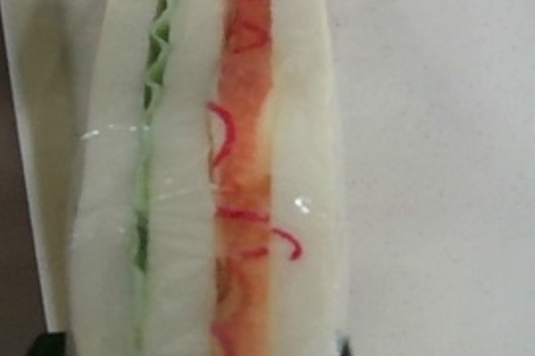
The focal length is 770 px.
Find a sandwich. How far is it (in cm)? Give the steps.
Location: (207, 210)
Opposite edges: (72, 237), (343, 237)
Span in pixels = 343 − 72 = 271 px
Real span ≈ 4.8 cm
Depth = focal length × real span ÷ span in pixels = 770 × 4.8 ÷ 271 = 13.6 cm
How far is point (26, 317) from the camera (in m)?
0.215
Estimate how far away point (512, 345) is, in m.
0.225
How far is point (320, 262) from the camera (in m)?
0.133
